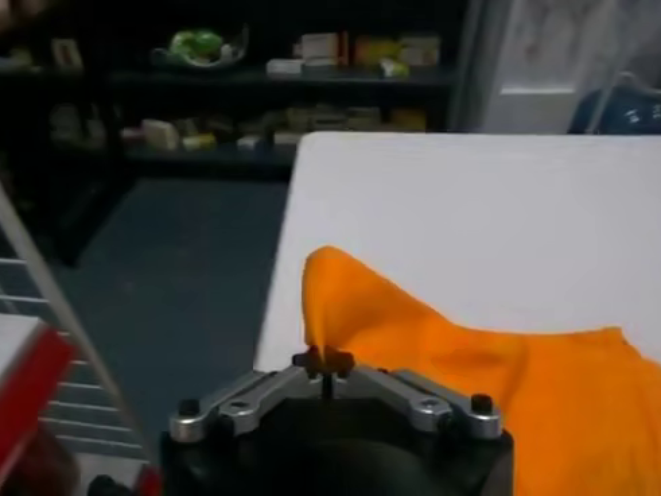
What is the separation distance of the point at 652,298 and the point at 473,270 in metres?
0.146

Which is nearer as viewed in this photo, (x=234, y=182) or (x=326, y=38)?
(x=326, y=38)

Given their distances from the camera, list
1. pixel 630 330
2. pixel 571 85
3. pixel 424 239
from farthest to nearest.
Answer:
pixel 571 85 → pixel 424 239 → pixel 630 330

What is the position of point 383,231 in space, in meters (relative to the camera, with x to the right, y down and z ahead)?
(0.053, -0.017, 0.467)

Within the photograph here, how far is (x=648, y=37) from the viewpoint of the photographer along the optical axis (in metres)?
1.741

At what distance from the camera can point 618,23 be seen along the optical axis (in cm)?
171.7

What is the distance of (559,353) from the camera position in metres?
0.326

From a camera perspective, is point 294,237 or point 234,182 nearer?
point 294,237

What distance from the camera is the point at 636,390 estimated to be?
309mm

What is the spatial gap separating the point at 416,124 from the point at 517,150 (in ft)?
4.483

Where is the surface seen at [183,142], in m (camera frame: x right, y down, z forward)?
(-0.637, -0.457, 1.886)

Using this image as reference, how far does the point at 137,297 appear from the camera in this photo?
1.425 metres

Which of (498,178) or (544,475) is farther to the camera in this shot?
(498,178)

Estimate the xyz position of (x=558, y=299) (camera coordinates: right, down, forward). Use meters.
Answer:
(0.196, 0.045, 0.397)

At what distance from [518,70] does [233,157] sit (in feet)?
3.607

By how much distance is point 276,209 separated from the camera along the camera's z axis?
1.785 metres

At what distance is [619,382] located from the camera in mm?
313

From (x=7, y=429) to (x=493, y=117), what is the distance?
1622 mm

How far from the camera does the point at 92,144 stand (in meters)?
1.927

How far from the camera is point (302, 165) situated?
0.562 metres

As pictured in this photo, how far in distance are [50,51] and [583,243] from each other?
210.7 cm

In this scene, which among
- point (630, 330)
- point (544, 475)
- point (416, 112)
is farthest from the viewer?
point (416, 112)

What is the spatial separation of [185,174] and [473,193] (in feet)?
5.555
